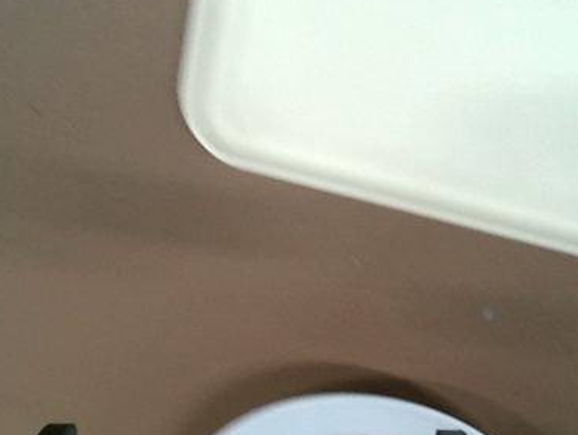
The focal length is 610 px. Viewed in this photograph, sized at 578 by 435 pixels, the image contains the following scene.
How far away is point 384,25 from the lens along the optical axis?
280 millimetres

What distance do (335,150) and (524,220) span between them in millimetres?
100

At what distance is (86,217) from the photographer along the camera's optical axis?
0.340 metres

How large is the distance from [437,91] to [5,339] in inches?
11.70

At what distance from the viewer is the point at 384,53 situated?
28.4cm

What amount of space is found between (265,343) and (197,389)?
0.056m

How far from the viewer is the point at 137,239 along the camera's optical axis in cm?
33.9

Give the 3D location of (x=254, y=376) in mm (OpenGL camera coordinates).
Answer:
(-20, -95, -357)

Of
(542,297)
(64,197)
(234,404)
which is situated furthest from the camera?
(234,404)

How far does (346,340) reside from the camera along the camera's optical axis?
33.9 centimetres

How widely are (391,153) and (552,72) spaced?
0.081 m

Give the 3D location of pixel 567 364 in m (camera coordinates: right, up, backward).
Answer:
(0.151, -0.079, -0.322)

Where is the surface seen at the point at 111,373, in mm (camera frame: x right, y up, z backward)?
(-110, -97, -373)

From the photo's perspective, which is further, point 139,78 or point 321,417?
point 321,417

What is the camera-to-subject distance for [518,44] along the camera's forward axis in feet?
0.897

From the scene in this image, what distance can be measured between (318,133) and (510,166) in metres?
0.094

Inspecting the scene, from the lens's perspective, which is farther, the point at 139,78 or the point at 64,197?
the point at 64,197

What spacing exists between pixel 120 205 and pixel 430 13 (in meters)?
0.188

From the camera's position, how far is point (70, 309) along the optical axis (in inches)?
14.24

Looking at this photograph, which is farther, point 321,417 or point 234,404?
point 234,404

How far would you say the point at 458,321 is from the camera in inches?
12.77

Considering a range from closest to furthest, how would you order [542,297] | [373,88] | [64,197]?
[373,88] < [542,297] < [64,197]

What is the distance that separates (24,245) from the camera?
0.352m
